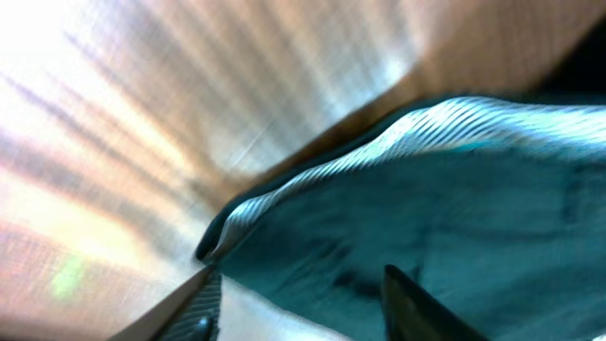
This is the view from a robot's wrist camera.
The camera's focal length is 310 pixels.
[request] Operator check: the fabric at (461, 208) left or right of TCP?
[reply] right
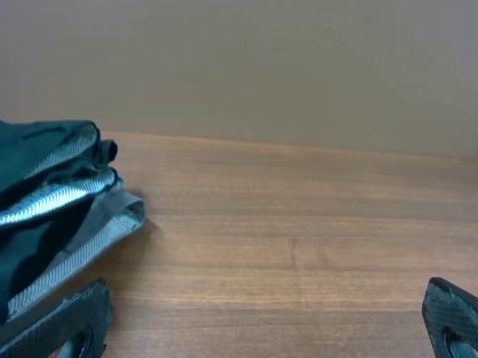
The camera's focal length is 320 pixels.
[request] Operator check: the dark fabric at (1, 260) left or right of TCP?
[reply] left
